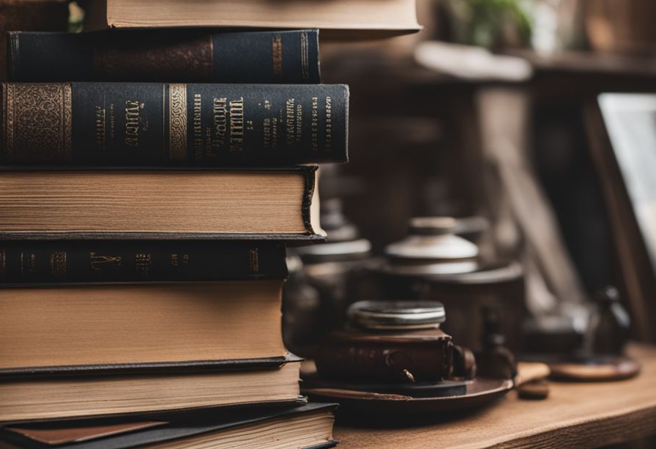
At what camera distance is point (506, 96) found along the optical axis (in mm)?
2821

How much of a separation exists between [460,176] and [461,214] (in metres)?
0.27

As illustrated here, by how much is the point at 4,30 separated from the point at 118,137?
0.23 metres

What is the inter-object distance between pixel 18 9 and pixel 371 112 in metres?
2.99

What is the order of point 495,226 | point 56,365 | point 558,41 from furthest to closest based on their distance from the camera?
point 558,41 > point 495,226 > point 56,365

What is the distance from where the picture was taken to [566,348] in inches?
53.5

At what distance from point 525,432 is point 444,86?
1.94 metres

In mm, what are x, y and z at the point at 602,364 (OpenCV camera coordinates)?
(337, 172, 1240)

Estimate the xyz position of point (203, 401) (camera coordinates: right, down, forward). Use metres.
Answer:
(-0.11, 0.16, 0.88)

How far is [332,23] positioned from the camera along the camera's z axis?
982 millimetres

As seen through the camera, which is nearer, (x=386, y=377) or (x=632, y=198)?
(x=386, y=377)

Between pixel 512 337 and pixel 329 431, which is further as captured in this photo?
pixel 512 337

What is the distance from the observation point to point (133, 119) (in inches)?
34.3

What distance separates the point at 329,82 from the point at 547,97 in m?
1.02

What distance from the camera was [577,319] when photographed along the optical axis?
1.38 metres

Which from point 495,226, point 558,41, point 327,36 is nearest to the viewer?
point 327,36

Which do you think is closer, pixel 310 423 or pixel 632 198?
pixel 310 423

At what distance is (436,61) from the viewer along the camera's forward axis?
2556 millimetres

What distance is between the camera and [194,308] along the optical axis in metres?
0.90

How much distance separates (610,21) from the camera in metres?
3.78

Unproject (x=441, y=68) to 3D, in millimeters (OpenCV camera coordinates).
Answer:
(291, -399, 2554)

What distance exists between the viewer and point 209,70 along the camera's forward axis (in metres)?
0.92

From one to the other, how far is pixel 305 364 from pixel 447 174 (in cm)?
164
